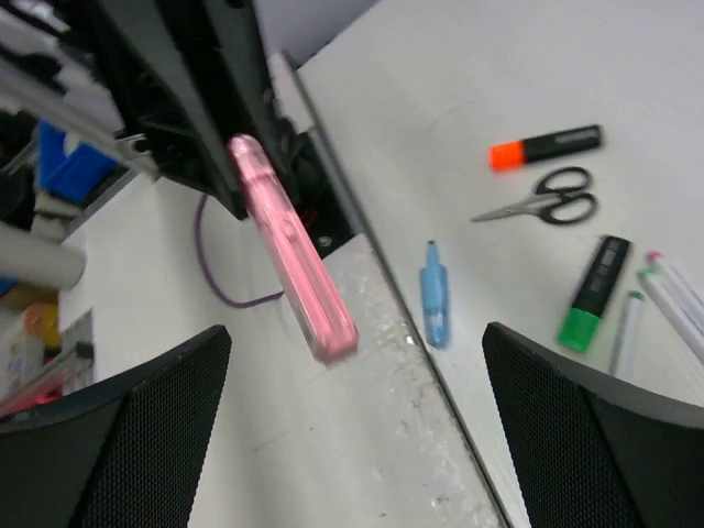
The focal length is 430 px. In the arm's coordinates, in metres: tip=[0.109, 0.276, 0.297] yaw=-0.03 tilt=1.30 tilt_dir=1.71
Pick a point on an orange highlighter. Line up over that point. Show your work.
Orange highlighter: pixel (512, 154)
Going straight down, the gripper lands at: (356, 322)
Gap right in the image ≈ 0.024 m
Gap up in the image ≈ 0.234 m
Image right, in the arm's axes = (cos(yaw), sin(yaw)) = (cos(-0.03), sin(-0.03)) = (1.000, -0.030)
Image up, in the arm's axes = (-sin(yaw), cos(yaw)) = (0.030, 1.000)
Move = gap right · image right + gap up · image up = 0.024 · (1.000, -0.030) + 0.234 · (0.030, 1.000) = (0.031, 0.233) m
Target = tip + move = (0.109, 0.276) + (0.031, 0.233) = (0.140, 0.509) m
Length of the move = √(0.031² + 0.233²) = 0.235 m
Already lined up (within 0.02 m)? 0.235 ≥ 0.02, so no
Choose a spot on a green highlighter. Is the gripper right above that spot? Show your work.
Green highlighter: pixel (580, 325)
Going straight down, the gripper lands at: (356, 322)
Gap right in the image ≈ 0.056 m
Gap up in the image ≈ 0.053 m
Image right, in the arm's axes = (cos(yaw), sin(yaw)) = (cos(-0.03), sin(-0.03)) = (1.000, -0.030)
Image up, in the arm's axes = (-sin(yaw), cos(yaw)) = (0.030, 1.000)
Move = gap right · image right + gap up · image up = 0.056 · (1.000, -0.030) + 0.053 · (0.030, 1.000) = (0.058, 0.051) m
Target = tip + move = (0.109, 0.276) + (0.058, 0.051) = (0.167, 0.327) m
Length of the move = √(0.058² + 0.051²) = 0.077 m
Lined up (within 0.02 m)? 0.077 ≥ 0.02, so no
